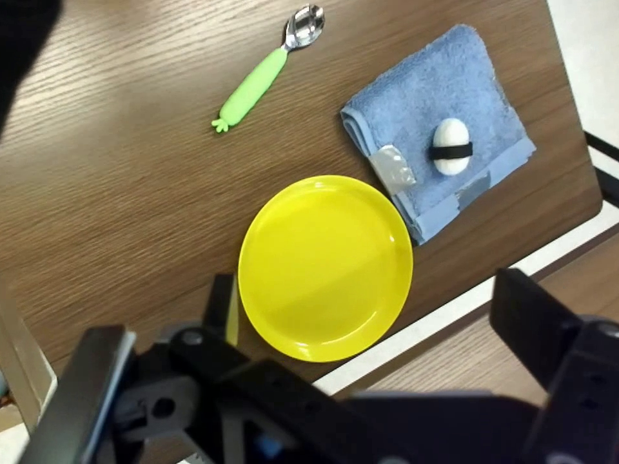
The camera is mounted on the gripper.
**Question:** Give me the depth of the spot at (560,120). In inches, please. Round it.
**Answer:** 22 inches.

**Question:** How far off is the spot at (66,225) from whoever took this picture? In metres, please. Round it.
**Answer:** 0.39 metres.

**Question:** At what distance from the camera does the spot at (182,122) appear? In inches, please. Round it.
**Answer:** 17 inches.

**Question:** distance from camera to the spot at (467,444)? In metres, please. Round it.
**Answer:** 0.08 metres.

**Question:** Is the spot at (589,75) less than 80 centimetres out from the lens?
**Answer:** No.

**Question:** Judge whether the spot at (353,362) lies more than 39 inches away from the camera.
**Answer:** No.

